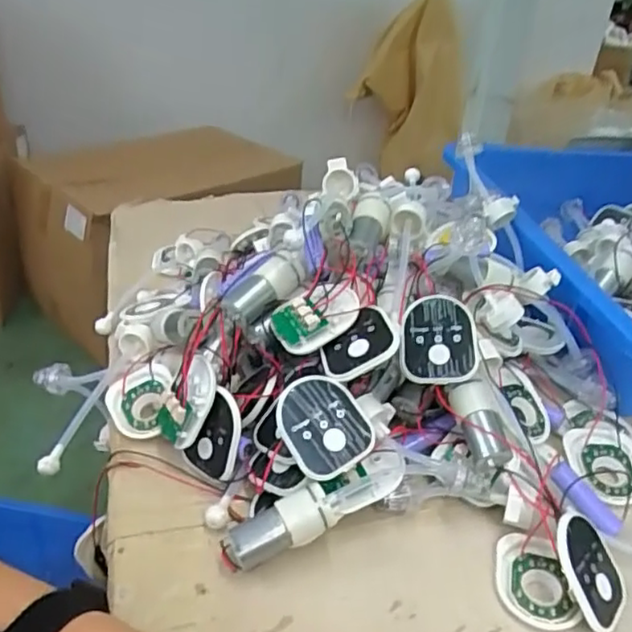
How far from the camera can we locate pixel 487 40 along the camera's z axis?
0.763 meters

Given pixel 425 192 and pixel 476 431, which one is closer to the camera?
pixel 476 431

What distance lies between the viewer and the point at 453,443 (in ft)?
1.378

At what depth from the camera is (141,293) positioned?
0.593 m

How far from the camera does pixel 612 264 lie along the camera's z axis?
0.551 m

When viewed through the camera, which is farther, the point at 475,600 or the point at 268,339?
the point at 268,339

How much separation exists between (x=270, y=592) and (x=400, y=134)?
233.0cm

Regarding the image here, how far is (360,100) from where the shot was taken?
7.835 ft

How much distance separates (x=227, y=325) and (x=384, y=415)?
0.444ft

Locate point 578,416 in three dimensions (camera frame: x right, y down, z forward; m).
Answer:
(0.198, 0.075, 0.481)

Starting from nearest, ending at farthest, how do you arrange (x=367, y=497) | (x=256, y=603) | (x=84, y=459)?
(x=256, y=603), (x=367, y=497), (x=84, y=459)

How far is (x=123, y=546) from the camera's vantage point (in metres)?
0.367

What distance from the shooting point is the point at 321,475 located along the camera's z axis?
14.27 inches

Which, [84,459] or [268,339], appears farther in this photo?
[84,459]

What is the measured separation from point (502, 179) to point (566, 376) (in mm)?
327

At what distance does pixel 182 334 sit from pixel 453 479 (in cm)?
20.6

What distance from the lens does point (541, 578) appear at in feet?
1.176

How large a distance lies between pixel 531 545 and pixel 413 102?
214.4 centimetres

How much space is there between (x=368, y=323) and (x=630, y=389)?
0.206 metres

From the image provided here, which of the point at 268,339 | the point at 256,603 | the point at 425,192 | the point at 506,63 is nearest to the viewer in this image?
the point at 256,603

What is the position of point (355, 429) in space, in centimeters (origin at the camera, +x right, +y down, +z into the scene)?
(2.3, 6.7, 37.5)

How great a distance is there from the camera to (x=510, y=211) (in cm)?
57.0

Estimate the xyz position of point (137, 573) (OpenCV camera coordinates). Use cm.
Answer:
(-9.9, 14.3, 35.4)
